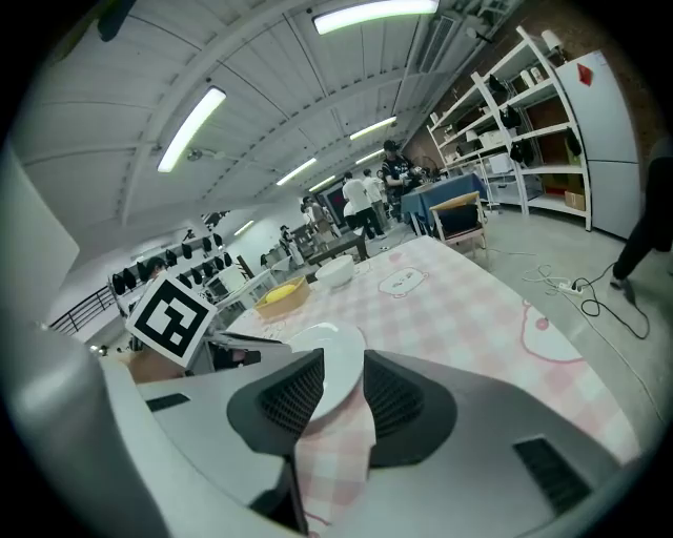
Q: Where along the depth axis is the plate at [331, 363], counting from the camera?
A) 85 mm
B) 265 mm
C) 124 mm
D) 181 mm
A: D
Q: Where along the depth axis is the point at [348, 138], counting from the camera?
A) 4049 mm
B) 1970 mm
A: A
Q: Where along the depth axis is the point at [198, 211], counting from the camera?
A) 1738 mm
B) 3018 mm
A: B
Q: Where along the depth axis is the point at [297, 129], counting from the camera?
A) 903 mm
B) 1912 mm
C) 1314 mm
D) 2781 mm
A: D
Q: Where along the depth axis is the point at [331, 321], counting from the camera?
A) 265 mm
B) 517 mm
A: A
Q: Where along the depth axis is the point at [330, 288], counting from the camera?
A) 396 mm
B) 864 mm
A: A
